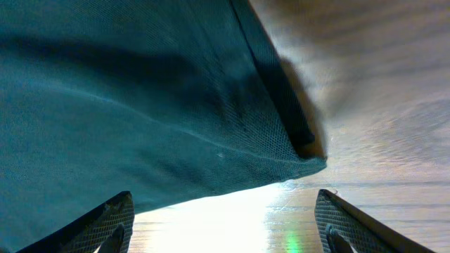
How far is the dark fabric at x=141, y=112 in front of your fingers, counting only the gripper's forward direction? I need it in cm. approximately 4.0 centimetres
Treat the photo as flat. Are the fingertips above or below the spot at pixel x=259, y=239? above
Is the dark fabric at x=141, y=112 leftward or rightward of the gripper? left
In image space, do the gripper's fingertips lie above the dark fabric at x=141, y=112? no
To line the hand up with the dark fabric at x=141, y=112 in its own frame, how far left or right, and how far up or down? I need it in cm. 4.3 centimetres left, then 2.7 centimetres up
